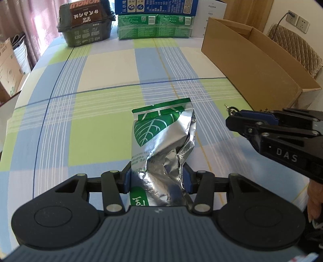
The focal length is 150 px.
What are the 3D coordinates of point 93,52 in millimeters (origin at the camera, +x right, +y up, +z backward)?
(-202, 237, -394)

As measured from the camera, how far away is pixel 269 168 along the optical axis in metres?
0.218

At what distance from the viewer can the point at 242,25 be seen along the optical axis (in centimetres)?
36.3

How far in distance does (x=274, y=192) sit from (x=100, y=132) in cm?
32.9

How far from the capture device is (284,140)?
9.4 centimetres

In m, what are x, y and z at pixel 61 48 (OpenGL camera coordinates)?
(-0.364, 0.302, -0.417)

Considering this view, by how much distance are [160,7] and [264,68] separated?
14.63 inches

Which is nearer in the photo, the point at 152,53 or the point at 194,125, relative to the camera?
the point at 194,125

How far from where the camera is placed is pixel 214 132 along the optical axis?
0.259 meters

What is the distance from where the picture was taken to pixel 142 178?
114mm

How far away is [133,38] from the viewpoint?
17.86 inches

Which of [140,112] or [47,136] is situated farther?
[47,136]

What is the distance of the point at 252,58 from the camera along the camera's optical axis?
0.256 metres

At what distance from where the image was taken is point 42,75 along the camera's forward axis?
0.324 m

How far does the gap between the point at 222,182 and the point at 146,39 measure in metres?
0.510

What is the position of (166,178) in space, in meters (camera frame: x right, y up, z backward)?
(0.006, -0.040, -0.117)

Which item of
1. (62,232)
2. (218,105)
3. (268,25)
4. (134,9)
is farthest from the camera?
(268,25)

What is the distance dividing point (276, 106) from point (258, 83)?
65mm

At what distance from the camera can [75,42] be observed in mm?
400

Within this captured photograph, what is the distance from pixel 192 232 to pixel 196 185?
2.04 inches

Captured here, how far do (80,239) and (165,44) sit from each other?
0.518 m

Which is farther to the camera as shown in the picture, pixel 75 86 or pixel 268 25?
pixel 268 25

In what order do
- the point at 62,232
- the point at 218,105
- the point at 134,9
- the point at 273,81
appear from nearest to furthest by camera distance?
the point at 62,232 → the point at 273,81 → the point at 218,105 → the point at 134,9
